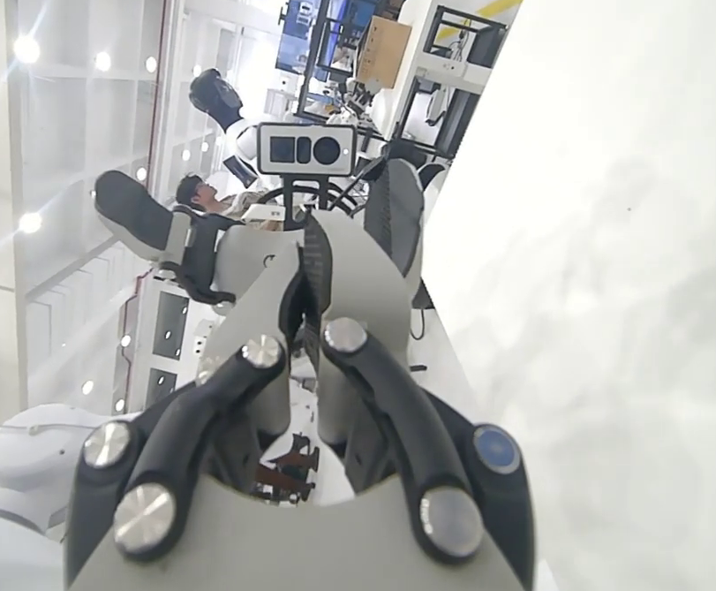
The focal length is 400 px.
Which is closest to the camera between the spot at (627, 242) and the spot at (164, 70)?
spot at (627, 242)

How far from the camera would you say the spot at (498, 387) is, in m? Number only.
0.358

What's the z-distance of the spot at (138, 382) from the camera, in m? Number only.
5.034

